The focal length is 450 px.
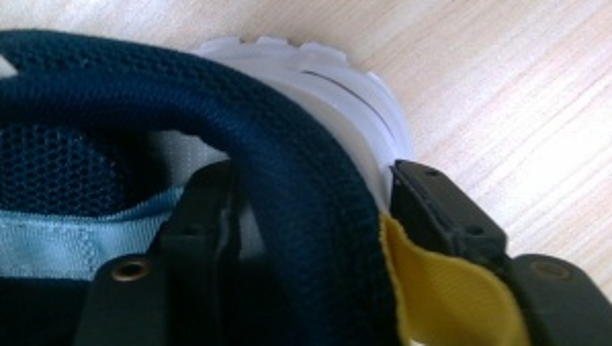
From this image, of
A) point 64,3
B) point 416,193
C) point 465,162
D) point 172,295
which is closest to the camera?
point 172,295

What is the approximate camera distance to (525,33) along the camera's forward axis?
0.158 meters

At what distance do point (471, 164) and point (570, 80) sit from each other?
1.79 inches

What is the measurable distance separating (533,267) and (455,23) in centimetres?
10.4

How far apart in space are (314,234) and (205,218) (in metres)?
0.019

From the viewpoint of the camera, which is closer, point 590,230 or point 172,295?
point 172,295

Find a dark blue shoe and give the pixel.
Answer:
[146,138]

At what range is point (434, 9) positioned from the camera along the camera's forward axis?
0.150 metres

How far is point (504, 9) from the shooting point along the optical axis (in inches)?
6.09

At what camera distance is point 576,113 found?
0.169 metres

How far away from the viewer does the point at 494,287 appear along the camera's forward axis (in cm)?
6.6

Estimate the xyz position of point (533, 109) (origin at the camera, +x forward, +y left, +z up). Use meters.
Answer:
(0.165, -0.081, 0.023)

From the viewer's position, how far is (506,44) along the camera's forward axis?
0.158m

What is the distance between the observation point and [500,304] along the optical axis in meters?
0.064

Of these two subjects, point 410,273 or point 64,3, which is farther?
point 64,3

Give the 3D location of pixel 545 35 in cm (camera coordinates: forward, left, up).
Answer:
(15.9, -8.3, 4.8)

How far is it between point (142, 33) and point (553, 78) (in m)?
0.142

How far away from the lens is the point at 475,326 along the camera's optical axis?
0.067 metres
